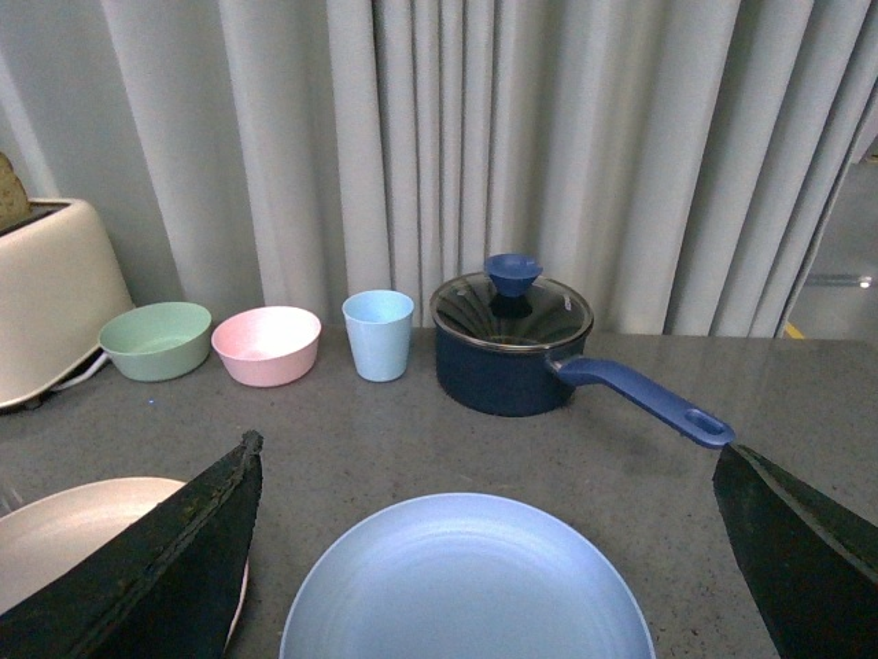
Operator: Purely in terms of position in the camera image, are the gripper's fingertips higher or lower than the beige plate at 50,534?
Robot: Higher.
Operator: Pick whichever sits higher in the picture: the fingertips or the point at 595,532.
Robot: The fingertips.
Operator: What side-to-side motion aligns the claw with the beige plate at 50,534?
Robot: Left by 29.8 cm.
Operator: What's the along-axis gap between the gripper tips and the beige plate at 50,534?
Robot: 19.7 cm.
